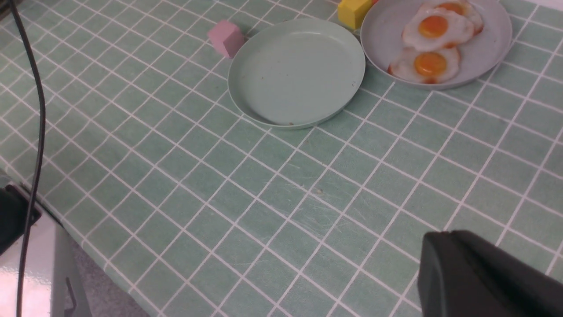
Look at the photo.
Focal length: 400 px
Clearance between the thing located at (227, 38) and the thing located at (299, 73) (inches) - 0.6 inches
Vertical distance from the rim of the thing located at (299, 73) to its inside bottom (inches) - 0.5 inches
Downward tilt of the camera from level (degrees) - 57°
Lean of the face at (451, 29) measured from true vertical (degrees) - 87°
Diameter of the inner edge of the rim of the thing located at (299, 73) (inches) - 7.0 inches
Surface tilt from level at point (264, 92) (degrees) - 2°
